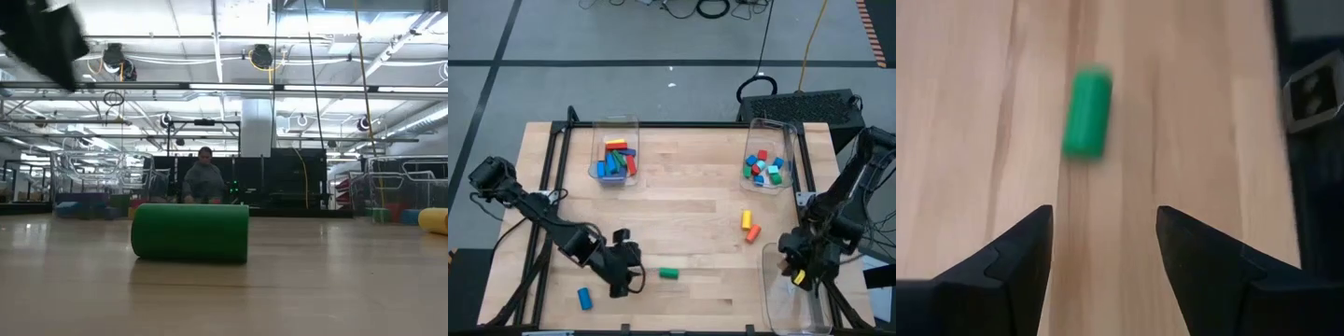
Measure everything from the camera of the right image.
What vertical offset, in the gripper frame, lies between the green cylinder located at [1087, 125] and the gripper's approach axis (centimeters)?
up 1.3 cm

Suppose you drive the end effector forward by 30 cm. Would you still come up short of the green cylinder located at [1087, 125]?
no

